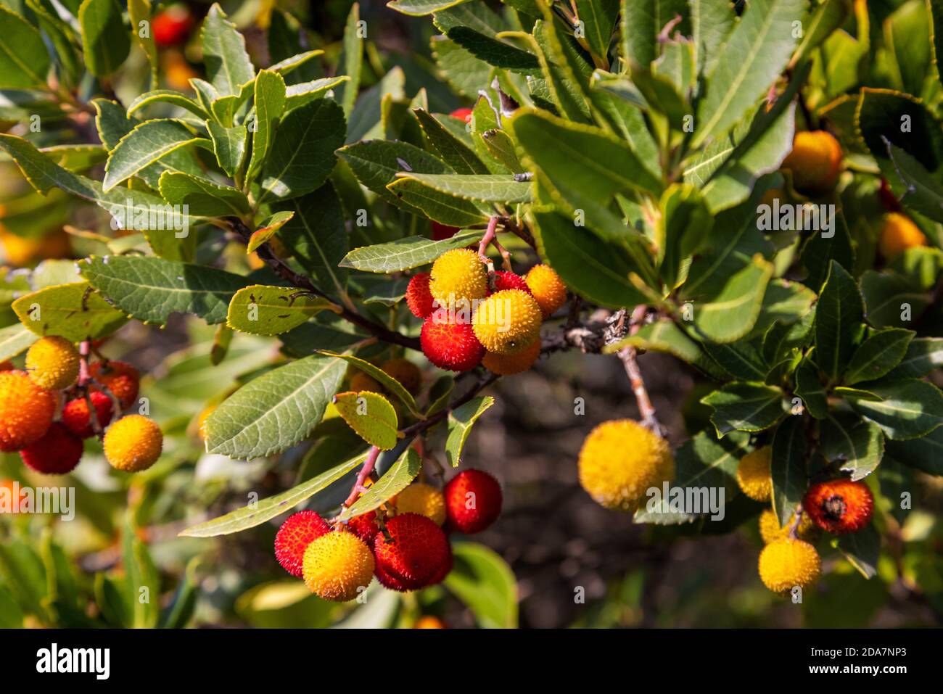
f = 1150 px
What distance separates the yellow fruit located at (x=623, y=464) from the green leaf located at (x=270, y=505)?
8.1 cm
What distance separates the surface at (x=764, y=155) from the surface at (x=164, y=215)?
13.9 cm
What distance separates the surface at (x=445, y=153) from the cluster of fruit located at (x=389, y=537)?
9.2 cm
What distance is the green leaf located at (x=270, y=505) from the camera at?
26.6 cm
